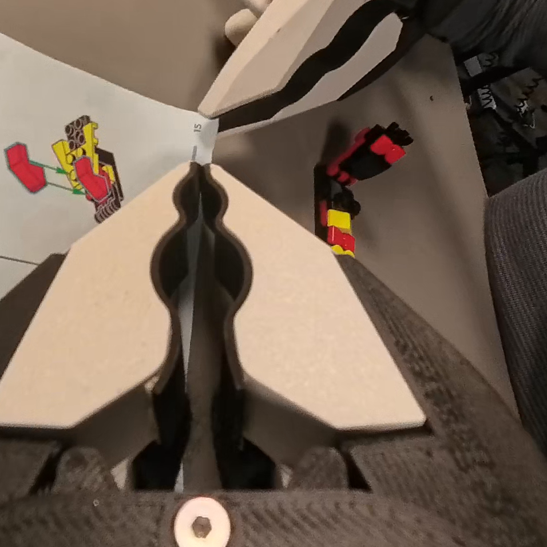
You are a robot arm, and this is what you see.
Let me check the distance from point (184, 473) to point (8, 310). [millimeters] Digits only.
82
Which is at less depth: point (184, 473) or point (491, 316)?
point (184, 473)
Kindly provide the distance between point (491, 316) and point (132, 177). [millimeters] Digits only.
281
